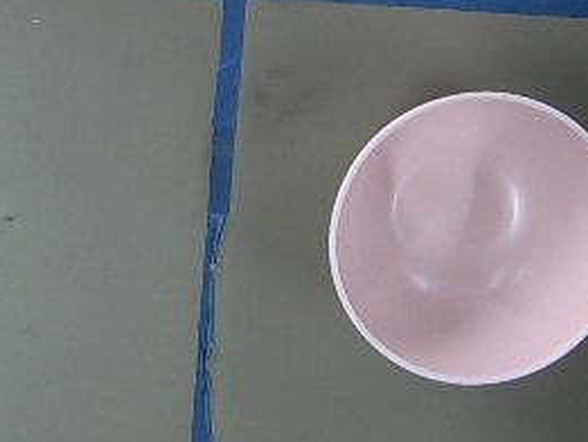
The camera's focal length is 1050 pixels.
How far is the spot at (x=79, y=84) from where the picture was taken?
About 44.8 cm
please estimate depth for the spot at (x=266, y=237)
About 47.2 cm
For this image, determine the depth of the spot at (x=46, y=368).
About 47.9 cm
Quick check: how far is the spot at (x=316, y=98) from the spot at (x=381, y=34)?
About 3.9 cm
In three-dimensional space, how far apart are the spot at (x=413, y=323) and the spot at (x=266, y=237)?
About 7.4 cm
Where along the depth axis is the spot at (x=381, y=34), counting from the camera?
About 45.2 cm
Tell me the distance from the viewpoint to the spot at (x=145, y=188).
About 46.1 cm
